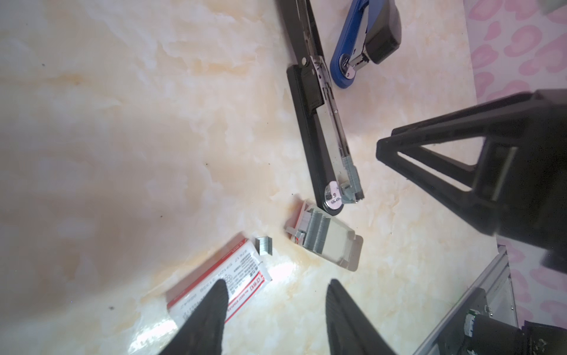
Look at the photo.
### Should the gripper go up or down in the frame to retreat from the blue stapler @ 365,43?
Down.

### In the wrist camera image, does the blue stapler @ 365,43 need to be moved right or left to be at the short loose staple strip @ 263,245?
Left.

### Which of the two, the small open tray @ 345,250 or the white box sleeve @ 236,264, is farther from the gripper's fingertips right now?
The small open tray.

